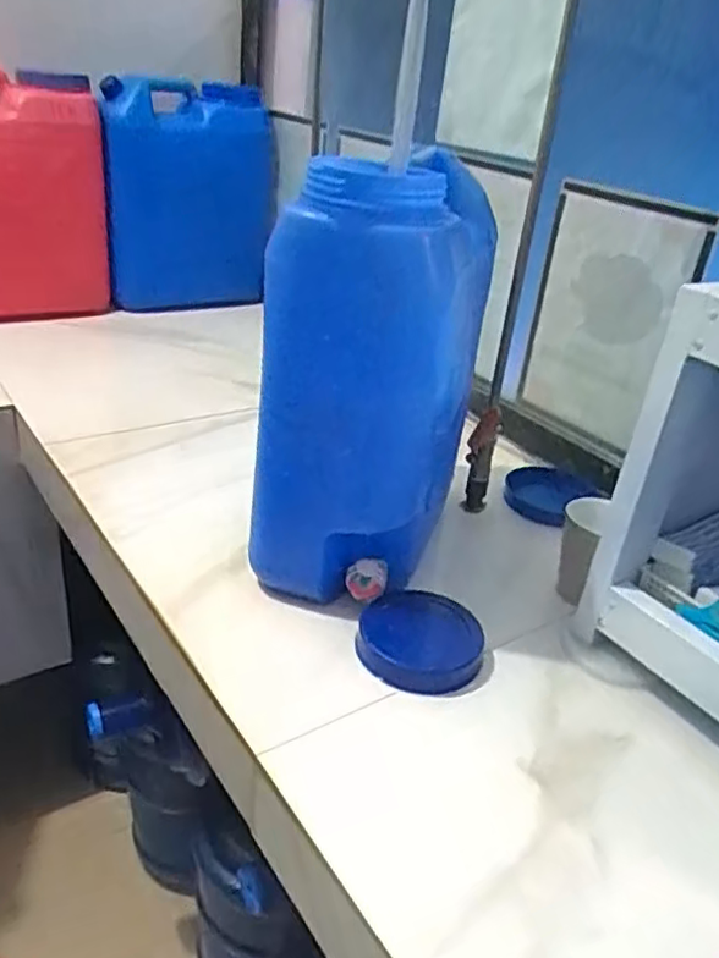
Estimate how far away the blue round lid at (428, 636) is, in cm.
72.7
